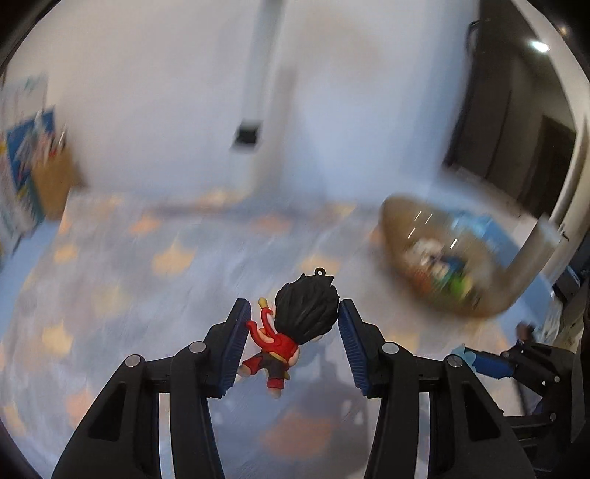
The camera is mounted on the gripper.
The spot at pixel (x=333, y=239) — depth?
0.343 metres

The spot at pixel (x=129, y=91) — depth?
0.236 metres

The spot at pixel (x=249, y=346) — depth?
0.194 metres

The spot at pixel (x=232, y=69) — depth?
0.262 metres

